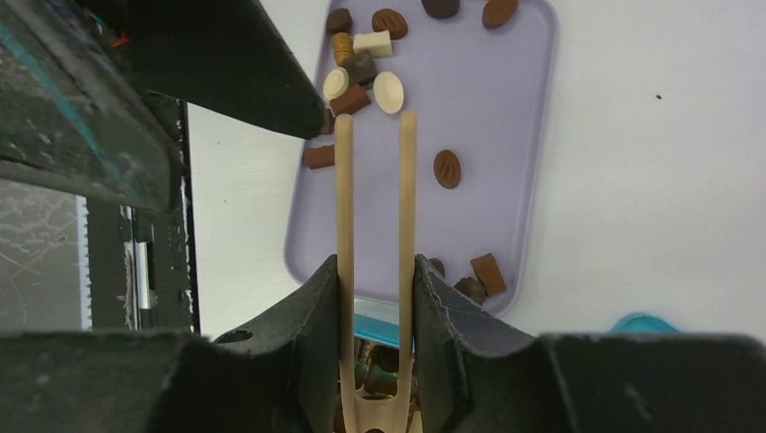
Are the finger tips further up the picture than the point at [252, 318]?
Yes.
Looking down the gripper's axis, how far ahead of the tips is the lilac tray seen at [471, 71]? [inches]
10.3 in.
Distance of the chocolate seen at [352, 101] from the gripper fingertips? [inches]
10.0 in.
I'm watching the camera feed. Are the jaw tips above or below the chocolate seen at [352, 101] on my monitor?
Below.
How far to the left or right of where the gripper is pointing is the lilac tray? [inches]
3.5 in right.
